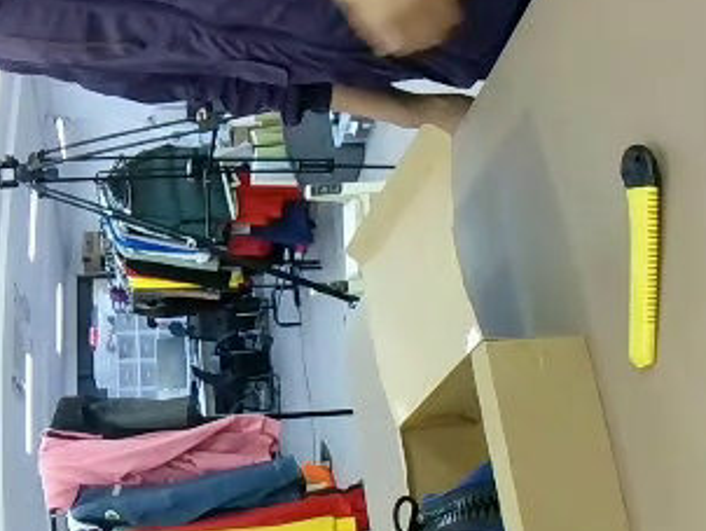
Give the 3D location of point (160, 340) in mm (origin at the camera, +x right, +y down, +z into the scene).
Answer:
(-1513, 568, 6526)

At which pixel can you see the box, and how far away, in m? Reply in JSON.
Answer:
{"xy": [548, 457], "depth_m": 0.571}

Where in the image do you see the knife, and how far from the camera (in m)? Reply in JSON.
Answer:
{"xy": [639, 258], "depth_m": 0.529}

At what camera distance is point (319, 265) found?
522.8 cm

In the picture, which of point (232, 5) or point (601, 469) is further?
point (232, 5)

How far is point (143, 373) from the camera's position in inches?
252.24

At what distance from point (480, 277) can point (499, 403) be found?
0.252 metres

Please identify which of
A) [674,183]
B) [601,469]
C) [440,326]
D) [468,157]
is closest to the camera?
[674,183]

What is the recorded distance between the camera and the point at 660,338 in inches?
20.62

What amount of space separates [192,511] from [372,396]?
1.096 meters

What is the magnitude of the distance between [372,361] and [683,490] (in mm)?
720

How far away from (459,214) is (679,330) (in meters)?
0.378

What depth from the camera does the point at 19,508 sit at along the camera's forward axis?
5756 mm

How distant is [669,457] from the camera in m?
0.512

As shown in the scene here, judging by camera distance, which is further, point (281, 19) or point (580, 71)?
point (281, 19)

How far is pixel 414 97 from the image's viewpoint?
87.6 cm

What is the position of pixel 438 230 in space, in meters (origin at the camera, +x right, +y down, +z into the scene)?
(0.067, -0.028, 0.671)

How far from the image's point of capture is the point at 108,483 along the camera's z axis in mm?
2228

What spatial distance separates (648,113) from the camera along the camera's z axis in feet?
1.743
